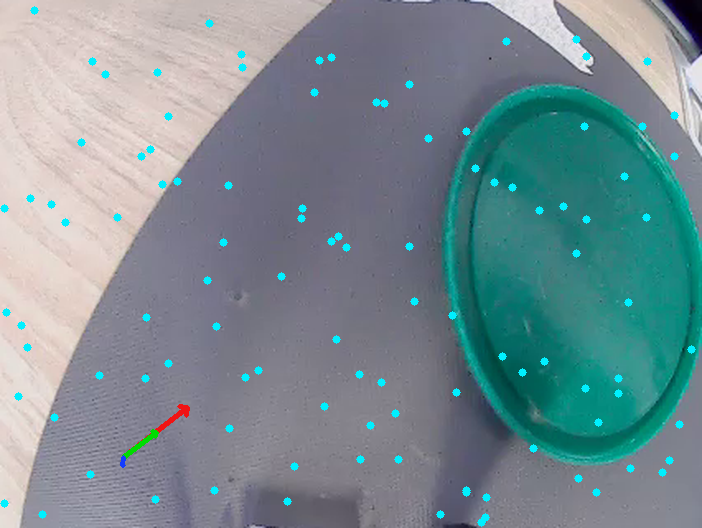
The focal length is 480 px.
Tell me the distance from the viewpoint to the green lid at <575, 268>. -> As far as I can tell, the green lid at <575, 268> is 0.086m from the camera.
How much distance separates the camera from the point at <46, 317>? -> The estimated depth of the point at <46, 317> from the camera is 0.080m.
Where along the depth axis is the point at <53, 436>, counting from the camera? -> Relative to the camera, the point at <53, 436> sits at a depth of 0.076m.
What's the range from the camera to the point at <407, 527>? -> The distance between the lens and the point at <407, 527> is 0.079m.
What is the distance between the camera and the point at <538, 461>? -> Seen from the camera, the point at <538, 461> lies at a depth of 0.082m.
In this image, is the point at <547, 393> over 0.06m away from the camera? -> Yes
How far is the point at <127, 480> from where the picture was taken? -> From where the picture was taken, the point at <127, 480> is about 0.076m away.
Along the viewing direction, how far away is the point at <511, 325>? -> The distance from the camera to the point at <511, 325> is 0.083m.
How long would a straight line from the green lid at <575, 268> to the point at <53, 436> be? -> The distance separating the green lid at <575, 268> and the point at <53, 436> is roughly 0.119m.
